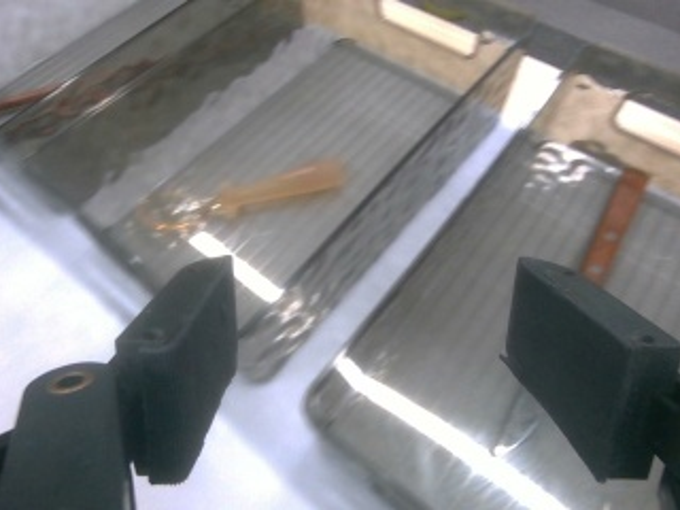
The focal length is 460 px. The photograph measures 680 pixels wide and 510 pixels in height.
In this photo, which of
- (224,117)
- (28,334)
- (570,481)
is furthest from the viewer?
(224,117)

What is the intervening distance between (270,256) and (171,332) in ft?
0.71

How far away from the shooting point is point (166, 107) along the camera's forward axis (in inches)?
11.28

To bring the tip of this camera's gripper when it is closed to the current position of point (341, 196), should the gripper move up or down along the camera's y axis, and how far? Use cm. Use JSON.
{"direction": "up", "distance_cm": 4.5}

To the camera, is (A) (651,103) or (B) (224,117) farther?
(B) (224,117)

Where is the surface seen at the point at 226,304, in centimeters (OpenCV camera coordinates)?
(-2.2, 1.0, 9.0)

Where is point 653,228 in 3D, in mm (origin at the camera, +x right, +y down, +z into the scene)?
(197, -17, 292)

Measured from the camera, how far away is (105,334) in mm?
262

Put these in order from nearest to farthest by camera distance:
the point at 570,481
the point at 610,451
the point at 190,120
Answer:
the point at 610,451 → the point at 570,481 → the point at 190,120

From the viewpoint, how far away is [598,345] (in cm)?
7.3

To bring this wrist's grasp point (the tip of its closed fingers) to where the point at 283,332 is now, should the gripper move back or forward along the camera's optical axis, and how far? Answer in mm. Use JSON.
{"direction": "forward", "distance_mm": 107}

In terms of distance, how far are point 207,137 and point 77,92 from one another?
88 mm

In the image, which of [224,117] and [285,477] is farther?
[224,117]

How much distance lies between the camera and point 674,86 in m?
0.26

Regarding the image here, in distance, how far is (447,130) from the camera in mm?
251

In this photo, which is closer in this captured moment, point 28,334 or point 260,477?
point 260,477

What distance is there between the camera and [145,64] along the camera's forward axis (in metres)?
0.28

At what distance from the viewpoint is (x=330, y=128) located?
0.34 meters

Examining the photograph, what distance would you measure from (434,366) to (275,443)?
0.09m

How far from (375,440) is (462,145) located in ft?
0.60

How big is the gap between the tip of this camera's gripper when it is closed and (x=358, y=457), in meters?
0.15

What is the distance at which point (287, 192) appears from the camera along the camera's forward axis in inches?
11.66

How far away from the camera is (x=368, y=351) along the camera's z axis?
0.829 ft

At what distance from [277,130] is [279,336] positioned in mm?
174

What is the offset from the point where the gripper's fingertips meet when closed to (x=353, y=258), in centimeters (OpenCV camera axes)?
(0.1, -0.5, 13.0)

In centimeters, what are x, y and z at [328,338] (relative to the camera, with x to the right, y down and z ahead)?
(-0.7, 4.7, 25.9)

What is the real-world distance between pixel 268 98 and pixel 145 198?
12.1 centimetres
